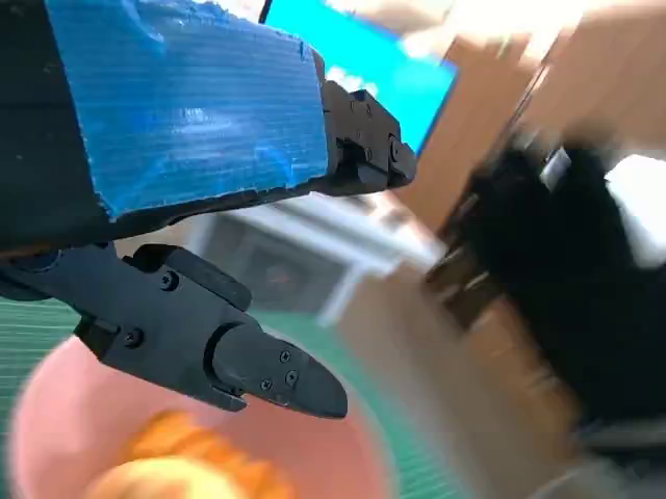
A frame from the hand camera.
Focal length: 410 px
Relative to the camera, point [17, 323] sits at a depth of three hundred thirty-six millimetres.
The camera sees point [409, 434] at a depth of four hundred eighty-one millimetres.
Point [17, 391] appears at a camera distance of two hundred eighty-five millimetres.
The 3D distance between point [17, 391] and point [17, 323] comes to seventy-five millimetres.
